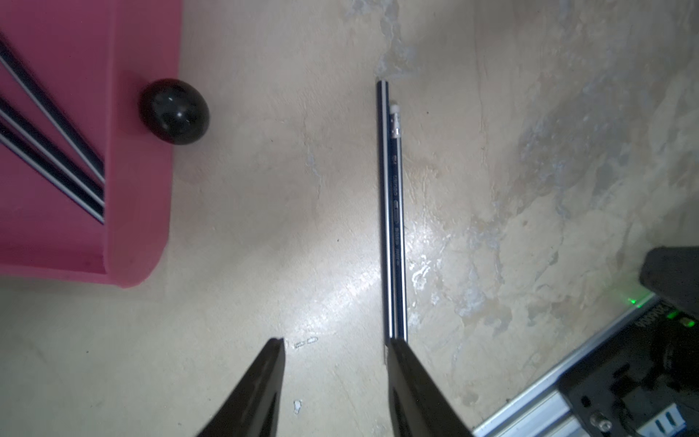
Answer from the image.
<question>Looking at this photo, what's the depth of the surface at (288, 252)?
1. 37.6 centimetres 2. 16.4 centimetres 3. 24.8 centimetres</question>
<answer>2</answer>
<question>Tell which is farther away: the surface at (427, 264) or the surface at (350, 71).
1. the surface at (427, 264) 2. the surface at (350, 71)</question>
<answer>1</answer>
<question>How far from the camera would you say the surface at (592, 83) is?
1. 16.5 centimetres 2. 10.0 centimetres</question>
<answer>1</answer>
<question>Compute the norm of the vector from the surface at (592, 83) to the surface at (350, 71).
1. 10.7 centimetres 2. 16.5 centimetres 3. 6.9 centimetres 4. 4.5 centimetres</question>
<answer>2</answer>
<question>How far does the surface at (427, 264) sit from the surface at (344, 203)?
1. 14.3 centimetres 2. 7.2 centimetres</question>
<answer>2</answer>
<question>How far from the surface at (223, 284) is the surface at (288, 252)?
1. 39.4 centimetres 2. 19.4 centimetres 3. 9.6 centimetres 4. 4.7 centimetres</question>
<answer>4</answer>
<question>Range to the surface at (344, 203)?
1. 16.2 centimetres 2. 8.4 centimetres 3. 2.2 centimetres 4. 4.3 centimetres</question>
<answer>1</answer>
